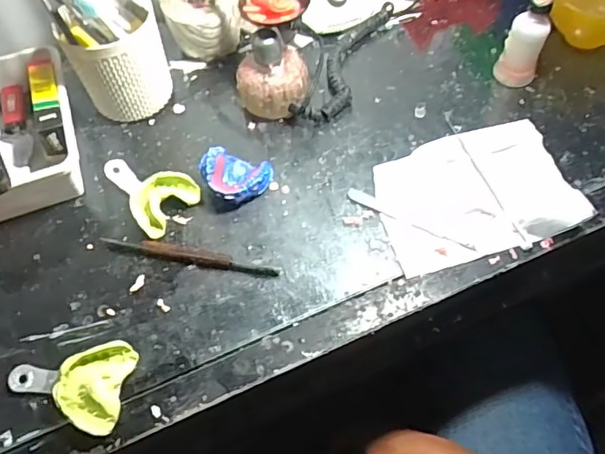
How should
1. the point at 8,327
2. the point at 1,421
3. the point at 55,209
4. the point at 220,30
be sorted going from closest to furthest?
the point at 1,421 < the point at 8,327 < the point at 55,209 < the point at 220,30

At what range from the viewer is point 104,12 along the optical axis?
0.517m

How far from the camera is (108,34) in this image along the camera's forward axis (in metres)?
0.500

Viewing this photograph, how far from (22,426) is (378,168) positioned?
0.380 m

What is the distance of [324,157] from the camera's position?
555 mm

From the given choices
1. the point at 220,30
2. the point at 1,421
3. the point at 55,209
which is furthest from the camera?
the point at 220,30

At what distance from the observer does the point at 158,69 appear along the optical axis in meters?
0.576

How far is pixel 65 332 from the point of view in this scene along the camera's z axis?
0.470 m

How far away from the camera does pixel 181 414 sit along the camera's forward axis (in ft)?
1.419

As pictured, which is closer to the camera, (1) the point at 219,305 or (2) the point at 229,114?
(1) the point at 219,305

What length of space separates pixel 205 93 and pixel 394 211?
0.260 m

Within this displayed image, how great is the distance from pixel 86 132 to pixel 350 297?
1.133 ft

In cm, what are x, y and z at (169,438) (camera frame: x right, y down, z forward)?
(-16.5, 26.1, 67.9)

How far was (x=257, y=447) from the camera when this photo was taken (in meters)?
0.677

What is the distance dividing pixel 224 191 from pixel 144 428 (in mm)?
214

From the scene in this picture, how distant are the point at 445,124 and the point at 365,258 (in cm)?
18.2

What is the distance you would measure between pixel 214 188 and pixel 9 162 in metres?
0.227

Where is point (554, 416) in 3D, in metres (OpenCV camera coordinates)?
(0.277, 0.207, 0.603)

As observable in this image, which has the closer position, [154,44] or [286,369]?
[286,369]

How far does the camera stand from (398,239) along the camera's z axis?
0.497 meters

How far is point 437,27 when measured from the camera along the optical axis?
653 mm

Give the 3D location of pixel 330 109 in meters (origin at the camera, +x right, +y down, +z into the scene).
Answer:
(0.030, -0.125, 0.574)

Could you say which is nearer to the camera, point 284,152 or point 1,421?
point 1,421
